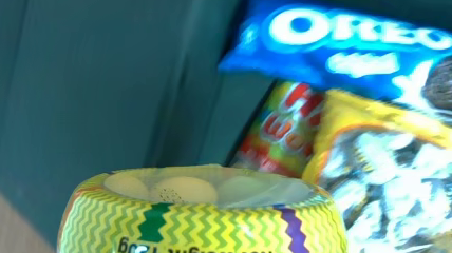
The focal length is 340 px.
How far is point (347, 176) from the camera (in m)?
0.166
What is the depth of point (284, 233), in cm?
5.9
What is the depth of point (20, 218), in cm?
28.4
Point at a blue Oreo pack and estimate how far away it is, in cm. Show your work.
Position in the image: (451, 75)
Edge pixels: (375, 98), (394, 20)
Size in pixels = √((394 − 375)² + (98 − 20)²) = 80 px
Physical size ≈ 4.0 cm
Distance = focal length × physical size / size in pixels = 340 × 4.0 / 80 = 17.0 cm
